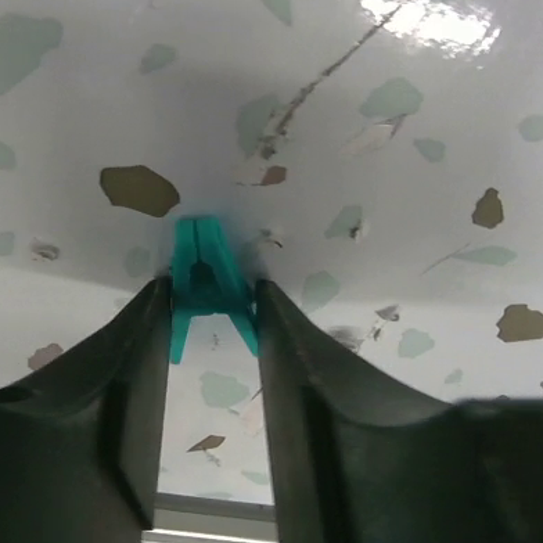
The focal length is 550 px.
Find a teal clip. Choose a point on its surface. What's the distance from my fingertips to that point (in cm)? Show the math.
Where the fingertips would meet: at (213, 294), depth ≈ 14.9 cm
Teal clip: at (209, 283), depth ≈ 14.2 cm
Forward = object depth - fingertip depth = 14.2 - 14.9 = -0.7 cm
Right of the fingertips ≈ -0.1 cm
Down from the fingertips ≈ -0.4 cm
Straight-line distance = √(forward² + right² + down²) = √((-0.7)² + (-0.1)² + (-0.4)²) = 0.8 cm
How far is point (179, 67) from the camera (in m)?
0.107
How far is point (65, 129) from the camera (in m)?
0.118
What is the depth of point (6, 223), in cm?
13.6
